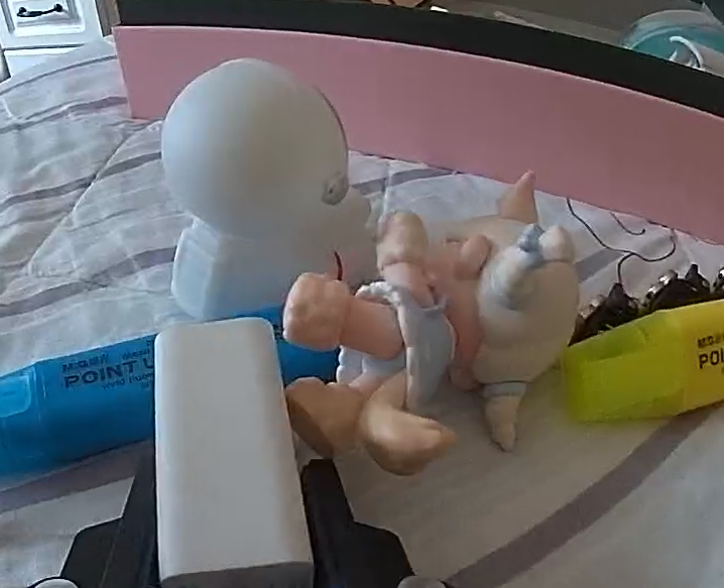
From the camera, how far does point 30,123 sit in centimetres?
25.0

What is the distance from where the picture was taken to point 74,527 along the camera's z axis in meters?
0.11

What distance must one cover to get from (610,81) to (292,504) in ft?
0.55

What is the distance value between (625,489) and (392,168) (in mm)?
138

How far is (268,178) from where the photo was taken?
5.19 inches

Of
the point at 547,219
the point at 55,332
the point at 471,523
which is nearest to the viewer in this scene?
the point at 471,523

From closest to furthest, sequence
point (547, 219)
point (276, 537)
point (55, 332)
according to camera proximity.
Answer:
point (276, 537) → point (55, 332) → point (547, 219)

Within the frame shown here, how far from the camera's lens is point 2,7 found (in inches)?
38.89

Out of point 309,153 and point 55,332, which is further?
point 55,332

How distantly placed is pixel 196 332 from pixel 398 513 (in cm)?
5.6

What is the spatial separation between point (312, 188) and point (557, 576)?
9.7 centimetres

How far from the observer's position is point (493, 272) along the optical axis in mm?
125

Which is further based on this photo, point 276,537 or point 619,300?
point 619,300

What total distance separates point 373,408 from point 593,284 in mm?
101

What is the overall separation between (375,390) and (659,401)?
0.07 m

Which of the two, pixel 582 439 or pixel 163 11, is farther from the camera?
pixel 163 11

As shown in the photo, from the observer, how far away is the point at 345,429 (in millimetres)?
109

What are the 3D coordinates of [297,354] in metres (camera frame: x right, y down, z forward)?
(-0.014, 0.013, 0.136)

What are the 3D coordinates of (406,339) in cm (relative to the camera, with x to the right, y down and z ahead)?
(0.9, 0.8, 11.7)

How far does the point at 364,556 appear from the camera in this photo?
8.5 centimetres

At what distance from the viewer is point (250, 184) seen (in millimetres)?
132

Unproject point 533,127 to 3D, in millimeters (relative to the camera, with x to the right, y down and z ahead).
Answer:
(61, -57, 205)

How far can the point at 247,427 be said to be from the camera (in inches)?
3.72
